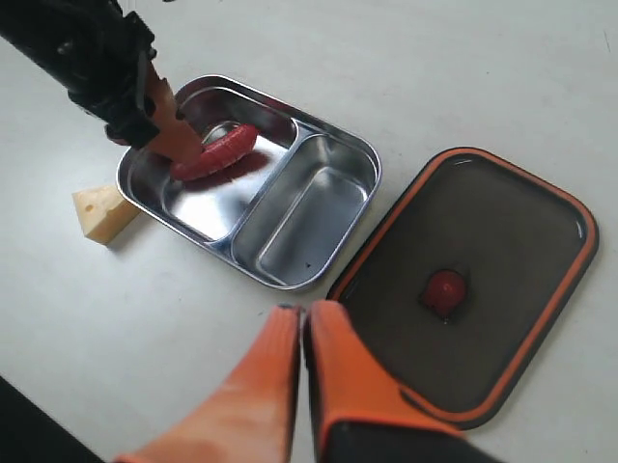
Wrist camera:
1. Sweeping the yellow cheese farther from the red sausage: fingers go on which side of the yellow cheese, left or right, in the camera view?
right
2. In a y-up frame laid over the photo, is the y component of the offset vector from the red sausage toward the dark lid positive or negative?
negative
3. Trimming one side off the image so that the yellow cheese stays in, which side goes, the left or right?
right
4. With pixel x growing to the right, is the x of the red sausage minus the x of the dark lid positive or negative?
negative
5. To drop the dark lid out of the shot soonest, which way should the camera pan, right or left?
left
